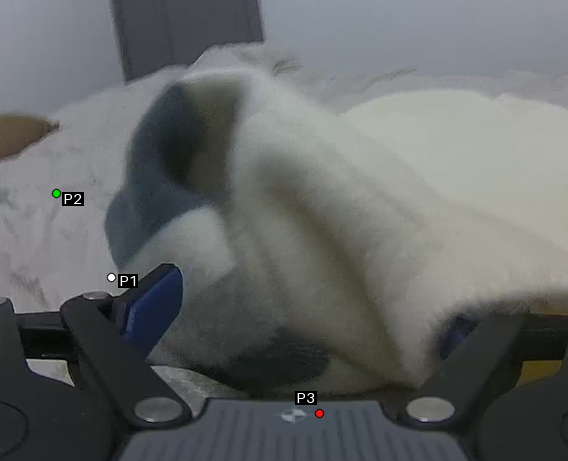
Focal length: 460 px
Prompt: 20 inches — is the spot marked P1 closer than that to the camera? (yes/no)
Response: yes

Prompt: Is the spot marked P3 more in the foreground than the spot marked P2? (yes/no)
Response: yes

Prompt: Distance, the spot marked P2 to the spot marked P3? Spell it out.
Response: twenty-four inches

